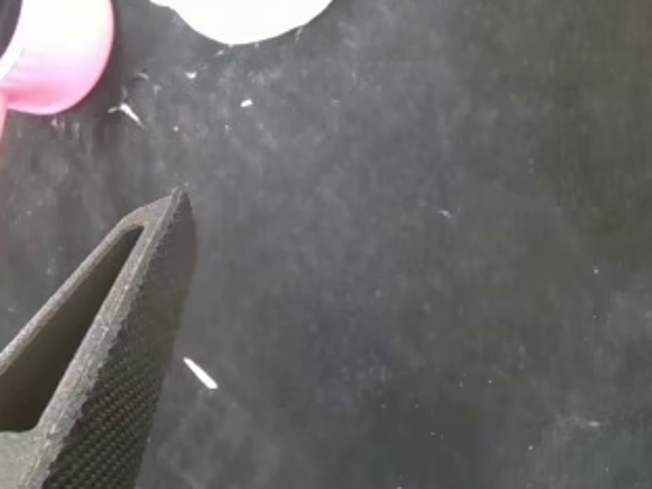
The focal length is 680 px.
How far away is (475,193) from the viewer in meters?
0.261

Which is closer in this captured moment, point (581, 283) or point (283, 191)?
point (581, 283)

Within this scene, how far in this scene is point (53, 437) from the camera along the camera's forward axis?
3.15 inches

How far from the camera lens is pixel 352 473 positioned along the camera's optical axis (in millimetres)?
280

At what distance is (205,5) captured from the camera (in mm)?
322

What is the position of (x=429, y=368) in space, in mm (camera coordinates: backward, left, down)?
(-267, -42, 49)

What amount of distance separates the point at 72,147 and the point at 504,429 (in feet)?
0.820

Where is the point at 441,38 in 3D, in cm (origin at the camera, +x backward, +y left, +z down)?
(-27.0, -4.7, -8.2)

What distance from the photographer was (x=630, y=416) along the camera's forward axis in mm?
232

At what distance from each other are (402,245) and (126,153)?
14.9cm

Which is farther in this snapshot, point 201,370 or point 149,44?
point 149,44

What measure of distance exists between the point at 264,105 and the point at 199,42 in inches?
1.88

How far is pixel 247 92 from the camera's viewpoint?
310 mm

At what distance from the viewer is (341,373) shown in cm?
28.4

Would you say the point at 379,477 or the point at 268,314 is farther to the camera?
the point at 268,314

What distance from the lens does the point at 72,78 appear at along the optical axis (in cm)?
33.5

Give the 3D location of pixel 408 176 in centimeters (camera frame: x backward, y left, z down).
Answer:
(-27.4, -3.4, -2.7)

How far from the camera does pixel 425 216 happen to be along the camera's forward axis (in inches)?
10.63

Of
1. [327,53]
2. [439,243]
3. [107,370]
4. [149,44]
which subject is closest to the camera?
[107,370]

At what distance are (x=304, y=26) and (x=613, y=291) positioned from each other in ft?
0.559

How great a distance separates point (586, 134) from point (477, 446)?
0.125m

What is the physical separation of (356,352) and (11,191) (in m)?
0.211

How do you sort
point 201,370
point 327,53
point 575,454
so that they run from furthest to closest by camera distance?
1. point 201,370
2. point 327,53
3. point 575,454
